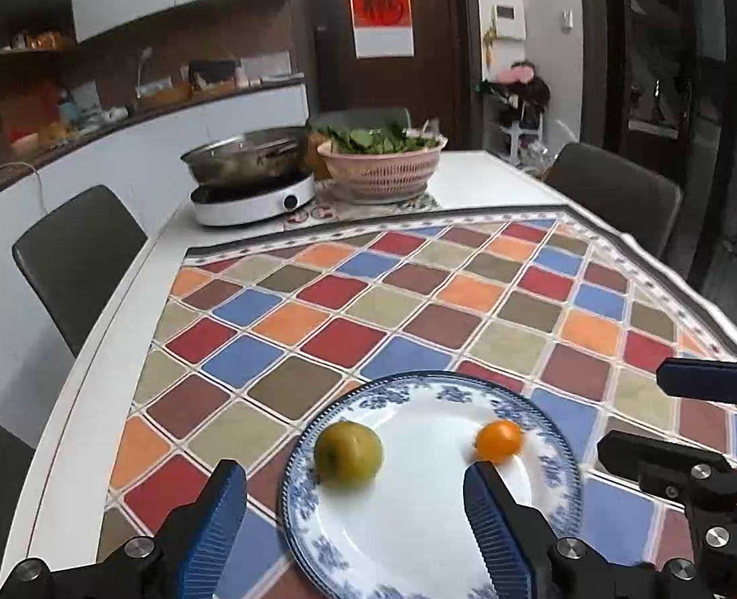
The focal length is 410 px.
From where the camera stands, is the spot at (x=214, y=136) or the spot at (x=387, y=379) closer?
The spot at (x=387, y=379)
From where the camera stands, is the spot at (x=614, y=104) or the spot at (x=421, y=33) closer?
The spot at (x=614, y=104)
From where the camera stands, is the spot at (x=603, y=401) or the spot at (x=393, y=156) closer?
The spot at (x=603, y=401)
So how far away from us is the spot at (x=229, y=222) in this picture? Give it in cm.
69.8 centimetres
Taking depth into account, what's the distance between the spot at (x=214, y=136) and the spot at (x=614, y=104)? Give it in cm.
184.2 centimetres
